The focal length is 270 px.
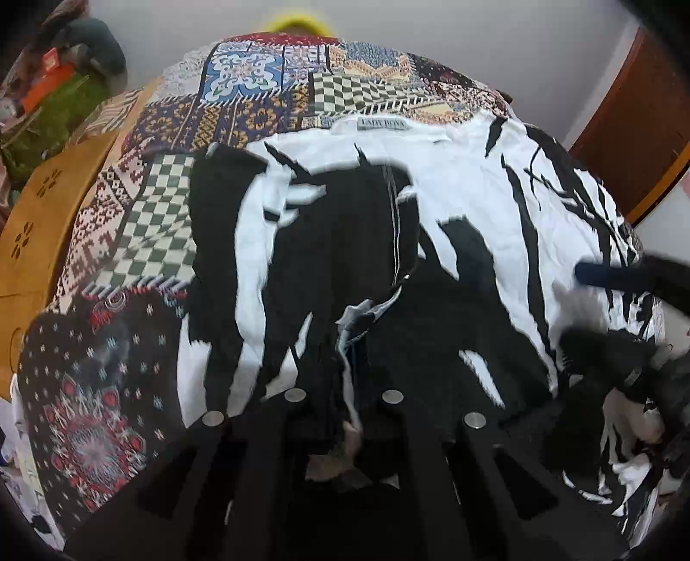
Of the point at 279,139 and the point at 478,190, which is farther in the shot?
the point at 279,139

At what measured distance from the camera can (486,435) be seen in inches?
2.27

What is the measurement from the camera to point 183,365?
10.3cm

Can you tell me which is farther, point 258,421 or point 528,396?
point 528,396

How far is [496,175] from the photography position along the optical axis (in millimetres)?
176

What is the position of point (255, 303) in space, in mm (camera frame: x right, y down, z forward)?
(-43, 12, 120)

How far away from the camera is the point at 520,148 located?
20.9cm

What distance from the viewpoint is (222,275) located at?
4.98 inches

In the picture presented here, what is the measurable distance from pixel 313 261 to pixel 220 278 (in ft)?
0.163

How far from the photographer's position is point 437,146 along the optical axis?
19.3 cm

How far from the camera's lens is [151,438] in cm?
10.0

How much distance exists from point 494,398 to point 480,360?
0.021 m

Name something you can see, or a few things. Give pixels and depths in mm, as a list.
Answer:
- patchwork-covered table (259,94): 308 mm

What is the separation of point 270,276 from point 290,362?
4.5 cm

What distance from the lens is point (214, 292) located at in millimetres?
122

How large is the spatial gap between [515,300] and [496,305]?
1.6 cm

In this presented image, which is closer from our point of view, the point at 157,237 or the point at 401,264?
the point at 401,264

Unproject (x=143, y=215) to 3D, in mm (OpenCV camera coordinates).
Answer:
(-210, -65, 209)
